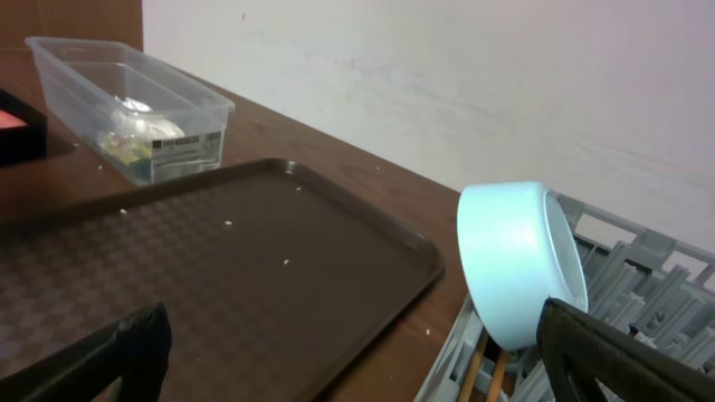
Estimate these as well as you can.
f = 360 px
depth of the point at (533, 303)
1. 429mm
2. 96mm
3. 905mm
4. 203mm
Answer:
4
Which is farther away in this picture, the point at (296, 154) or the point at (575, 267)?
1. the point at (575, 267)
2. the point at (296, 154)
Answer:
2
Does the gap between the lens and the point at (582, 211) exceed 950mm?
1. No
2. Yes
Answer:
1
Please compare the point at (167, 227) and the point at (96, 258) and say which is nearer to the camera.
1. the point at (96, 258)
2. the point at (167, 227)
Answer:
1
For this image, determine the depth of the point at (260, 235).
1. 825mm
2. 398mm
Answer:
2
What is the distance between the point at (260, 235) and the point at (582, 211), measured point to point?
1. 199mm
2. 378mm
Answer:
2
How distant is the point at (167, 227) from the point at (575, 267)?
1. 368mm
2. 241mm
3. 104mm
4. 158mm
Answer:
1
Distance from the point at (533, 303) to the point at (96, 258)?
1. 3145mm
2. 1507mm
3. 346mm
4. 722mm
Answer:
3
